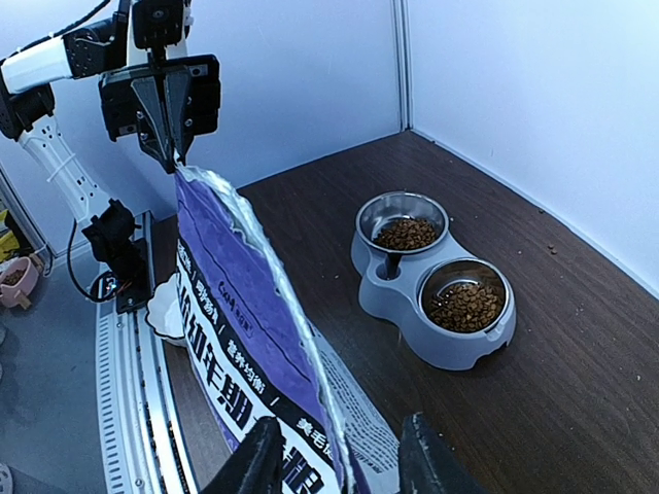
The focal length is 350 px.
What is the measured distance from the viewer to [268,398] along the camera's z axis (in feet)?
0.52

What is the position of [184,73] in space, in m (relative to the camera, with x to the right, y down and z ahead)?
(-0.113, -0.129, 0.226)

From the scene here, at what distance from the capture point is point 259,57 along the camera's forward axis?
68.0 cm

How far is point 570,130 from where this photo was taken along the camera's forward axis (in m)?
0.50

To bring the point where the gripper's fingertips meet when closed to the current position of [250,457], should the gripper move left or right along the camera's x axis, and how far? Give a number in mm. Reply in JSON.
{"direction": "left", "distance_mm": 21}

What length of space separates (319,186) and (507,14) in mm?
528

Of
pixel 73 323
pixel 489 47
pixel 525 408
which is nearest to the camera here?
pixel 525 408

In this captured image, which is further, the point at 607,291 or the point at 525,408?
the point at 607,291

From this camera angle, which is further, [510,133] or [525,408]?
[510,133]

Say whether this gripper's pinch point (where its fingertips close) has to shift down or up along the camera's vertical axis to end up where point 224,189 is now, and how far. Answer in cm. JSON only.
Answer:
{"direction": "up", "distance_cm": 8.2}

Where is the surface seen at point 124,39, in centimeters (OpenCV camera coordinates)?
(-20.9, -20.4, 26.2)

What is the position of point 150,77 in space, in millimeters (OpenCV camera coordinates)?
(-136, -124, 214)

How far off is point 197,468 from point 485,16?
882 millimetres

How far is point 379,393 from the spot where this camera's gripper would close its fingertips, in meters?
0.32

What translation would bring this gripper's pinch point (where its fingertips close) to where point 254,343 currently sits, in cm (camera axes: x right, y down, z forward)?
(-4.0, -0.6, 7.1)

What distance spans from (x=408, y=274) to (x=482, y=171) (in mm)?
404

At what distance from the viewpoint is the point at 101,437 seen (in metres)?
0.35

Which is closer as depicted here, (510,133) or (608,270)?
(608,270)

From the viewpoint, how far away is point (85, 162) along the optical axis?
0.63 meters

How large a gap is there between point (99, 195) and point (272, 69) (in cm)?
45.8

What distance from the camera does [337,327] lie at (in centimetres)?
46.8

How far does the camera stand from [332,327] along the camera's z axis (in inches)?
18.44

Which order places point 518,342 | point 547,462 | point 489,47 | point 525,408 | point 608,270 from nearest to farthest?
1. point 547,462
2. point 525,408
3. point 518,342
4. point 608,270
5. point 489,47

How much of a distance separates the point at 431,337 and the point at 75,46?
51.6 cm

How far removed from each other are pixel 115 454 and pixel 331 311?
366 millimetres

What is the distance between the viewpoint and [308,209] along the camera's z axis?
2.227 ft

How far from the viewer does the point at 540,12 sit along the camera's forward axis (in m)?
0.44
